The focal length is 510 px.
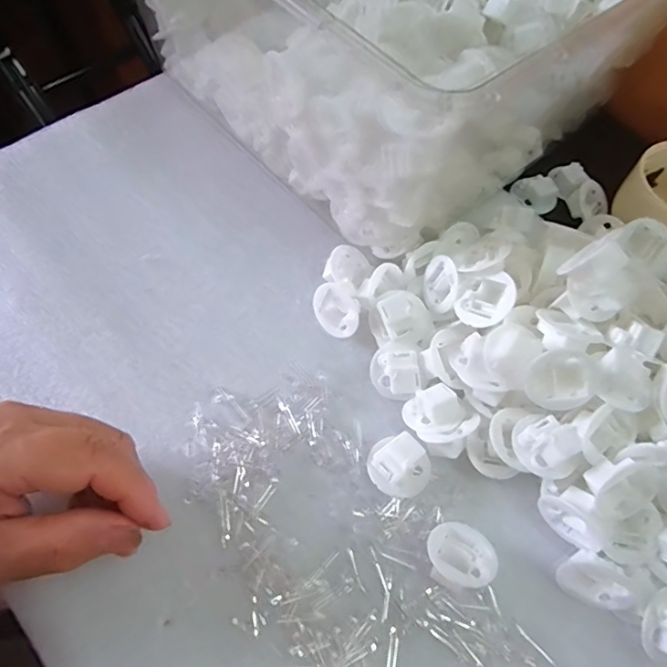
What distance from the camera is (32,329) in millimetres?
294

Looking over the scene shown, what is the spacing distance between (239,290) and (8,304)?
5.26 inches

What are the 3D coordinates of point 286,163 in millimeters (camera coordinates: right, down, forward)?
(-31, -110, 331)

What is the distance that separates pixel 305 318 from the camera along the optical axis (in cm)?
31.0

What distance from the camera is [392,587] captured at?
24.5cm

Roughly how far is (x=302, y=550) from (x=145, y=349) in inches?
5.61

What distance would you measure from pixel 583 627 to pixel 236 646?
0.163 metres

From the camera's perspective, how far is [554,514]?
0.840ft

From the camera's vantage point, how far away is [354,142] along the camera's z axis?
259 mm

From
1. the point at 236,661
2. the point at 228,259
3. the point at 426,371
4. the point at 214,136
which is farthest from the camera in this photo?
the point at 214,136

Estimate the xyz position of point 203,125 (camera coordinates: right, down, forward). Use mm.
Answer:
(-94, -149, 368)

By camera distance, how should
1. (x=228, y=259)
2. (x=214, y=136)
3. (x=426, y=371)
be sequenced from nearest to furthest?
(x=426, y=371), (x=228, y=259), (x=214, y=136)

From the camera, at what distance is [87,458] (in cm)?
19.2

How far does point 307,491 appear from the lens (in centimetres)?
26.2

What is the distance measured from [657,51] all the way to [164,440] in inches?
16.28

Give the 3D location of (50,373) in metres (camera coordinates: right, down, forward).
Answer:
(-0.157, 0.022, 0.284)

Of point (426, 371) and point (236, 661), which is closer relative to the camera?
point (236, 661)

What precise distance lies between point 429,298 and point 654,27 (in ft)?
0.709

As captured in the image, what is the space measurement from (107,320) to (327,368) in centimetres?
13.3

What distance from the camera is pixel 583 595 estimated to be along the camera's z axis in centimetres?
24.5

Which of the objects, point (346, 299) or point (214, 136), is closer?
point (346, 299)

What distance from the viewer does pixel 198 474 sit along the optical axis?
260 mm

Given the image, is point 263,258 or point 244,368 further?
point 263,258
